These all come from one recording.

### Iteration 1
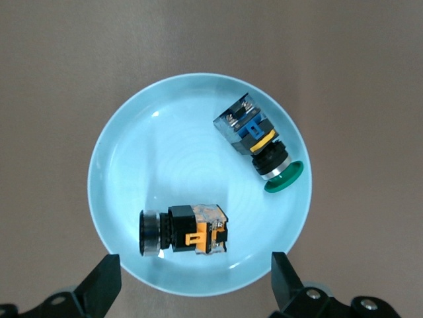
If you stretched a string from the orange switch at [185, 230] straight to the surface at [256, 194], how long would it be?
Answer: Roughly 76 millimetres in a straight line.
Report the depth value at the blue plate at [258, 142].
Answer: About 193 millimetres.
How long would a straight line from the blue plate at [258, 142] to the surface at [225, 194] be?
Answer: Approximately 61 millimetres.

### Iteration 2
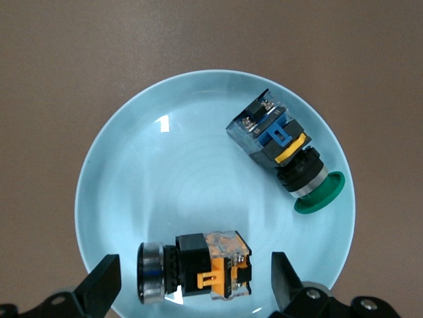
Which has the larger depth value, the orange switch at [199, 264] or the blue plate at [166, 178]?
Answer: The blue plate lies farther out.
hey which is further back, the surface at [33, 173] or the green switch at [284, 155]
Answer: Looks like the surface at [33, 173].
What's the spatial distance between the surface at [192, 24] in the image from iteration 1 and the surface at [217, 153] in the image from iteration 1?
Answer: 113 millimetres

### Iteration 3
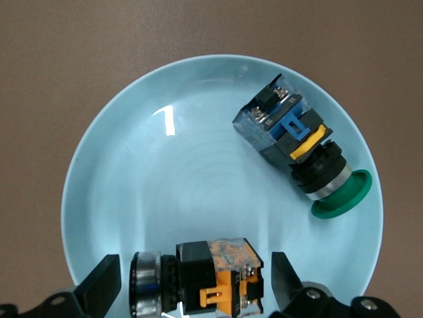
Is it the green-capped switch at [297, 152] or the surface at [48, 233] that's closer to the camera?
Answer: It's the green-capped switch at [297, 152].
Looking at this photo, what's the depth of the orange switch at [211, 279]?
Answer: I'd say 127 millimetres.

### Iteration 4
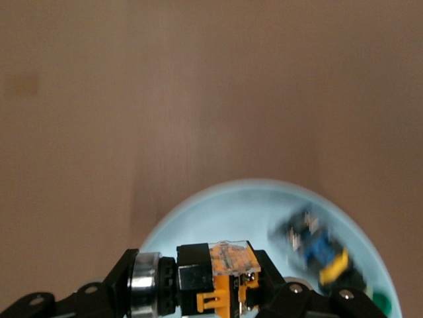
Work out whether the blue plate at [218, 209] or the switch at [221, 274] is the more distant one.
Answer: It's the blue plate.
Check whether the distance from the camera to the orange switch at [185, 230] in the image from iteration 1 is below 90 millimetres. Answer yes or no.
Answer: No.

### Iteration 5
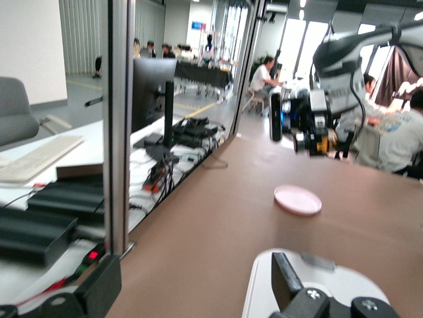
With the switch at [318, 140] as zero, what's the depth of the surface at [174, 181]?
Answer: 483 millimetres, approximately.
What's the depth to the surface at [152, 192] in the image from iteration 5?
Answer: Close to 893 millimetres.
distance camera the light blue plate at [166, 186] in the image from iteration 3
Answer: Estimated at 162 millimetres.
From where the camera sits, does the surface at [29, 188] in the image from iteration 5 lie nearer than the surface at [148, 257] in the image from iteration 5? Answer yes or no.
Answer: No.
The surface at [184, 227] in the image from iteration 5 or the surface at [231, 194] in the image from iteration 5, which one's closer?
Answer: The surface at [184, 227] in the image from iteration 5, by the look of it.
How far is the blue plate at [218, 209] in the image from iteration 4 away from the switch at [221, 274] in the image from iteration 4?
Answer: ~73 millimetres
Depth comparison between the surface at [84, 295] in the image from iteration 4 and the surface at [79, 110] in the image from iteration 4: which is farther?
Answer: The surface at [79, 110] in the image from iteration 4, it's more distant.
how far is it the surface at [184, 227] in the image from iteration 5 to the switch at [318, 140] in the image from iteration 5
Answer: About 451 millimetres apart.
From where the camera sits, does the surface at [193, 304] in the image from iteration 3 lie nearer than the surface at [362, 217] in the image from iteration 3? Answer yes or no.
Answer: Yes.
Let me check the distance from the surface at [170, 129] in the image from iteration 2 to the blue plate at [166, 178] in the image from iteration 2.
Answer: Just about 35 millimetres.
